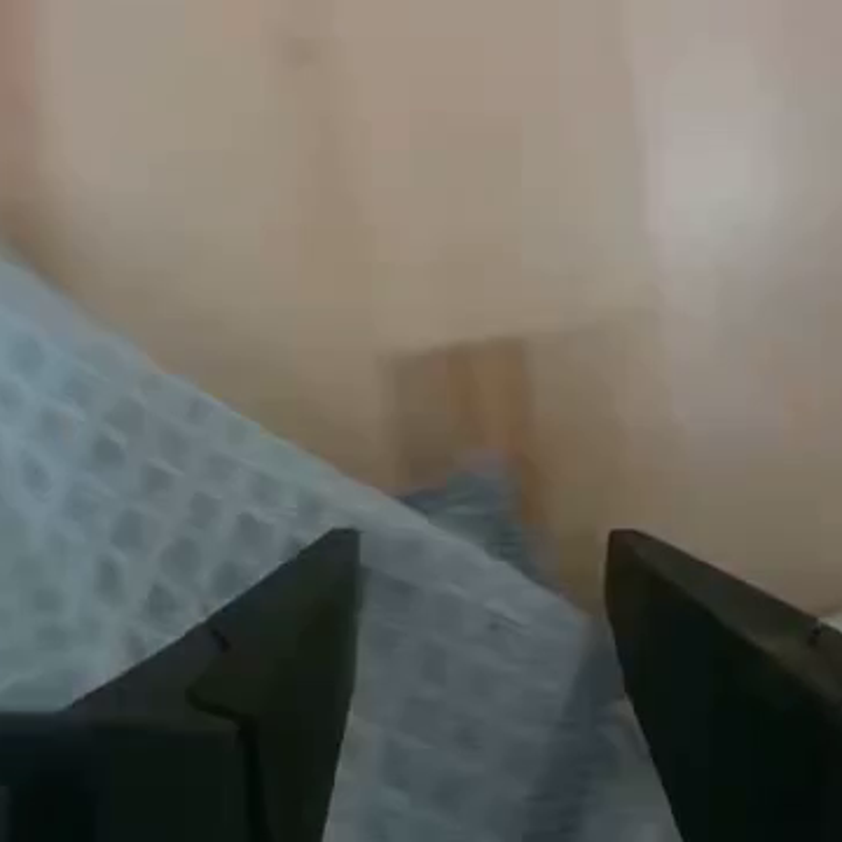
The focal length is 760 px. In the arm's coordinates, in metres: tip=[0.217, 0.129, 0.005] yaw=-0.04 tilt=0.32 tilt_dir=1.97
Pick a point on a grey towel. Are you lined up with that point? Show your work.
Grey towel: at (433, 588)
Going straight down, the gripper lands at: (486, 554)
Offset right in the image ~ -0.007 m
Offset up in the image ~ -0.005 m
Image right, in the arm's axes = (cos(yaw), sin(yaw)) = (cos(-0.04), sin(-0.04)) = (0.999, -0.040)
Image up, in the arm's axes = (-sin(yaw), cos(yaw)) = (0.040, 0.999)
Move = offset right * image right + offset up * image up = -0.007 * (0.999, -0.040) + (-0.005) * (0.040, 0.999) = (-0.007, -0.005) m
Goal = tip + move = (0.217, 0.129) + (-0.007, -0.005) = (0.210, 0.124) m
Distance to move = sqrt((-0.007)**2 + (-0.005)**2) = 0.009 m
Lined up (within 0.02 m)? 0.009 < 0.02, so yes
